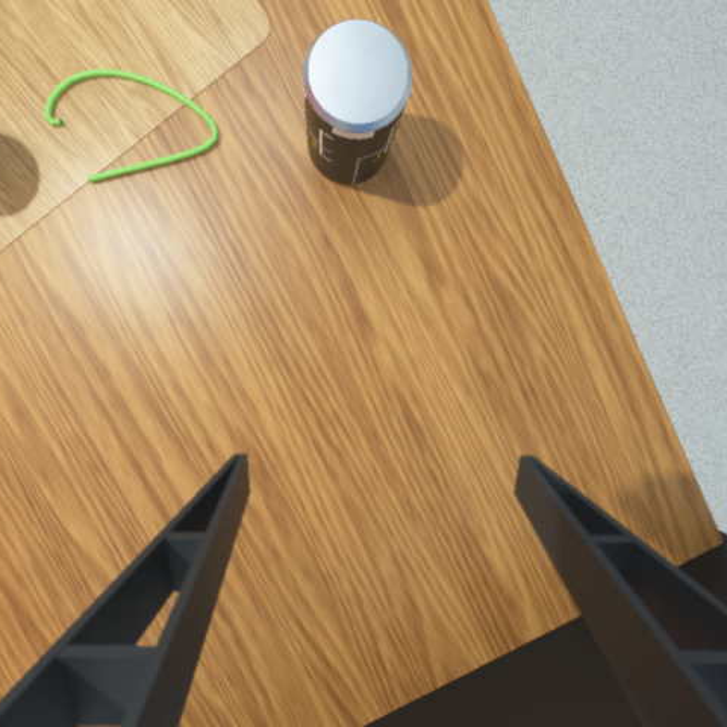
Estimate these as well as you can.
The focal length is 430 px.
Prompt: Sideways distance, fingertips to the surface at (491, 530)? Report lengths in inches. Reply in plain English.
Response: 5 inches to the right to line up with the surface at (491, 530).

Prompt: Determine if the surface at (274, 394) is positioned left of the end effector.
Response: yes

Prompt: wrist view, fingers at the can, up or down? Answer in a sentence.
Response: Camera frame says up.

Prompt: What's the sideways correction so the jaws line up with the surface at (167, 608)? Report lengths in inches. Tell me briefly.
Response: Just about 7 inches to the left.

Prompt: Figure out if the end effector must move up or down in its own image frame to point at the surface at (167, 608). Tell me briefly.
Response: Down, in the image.

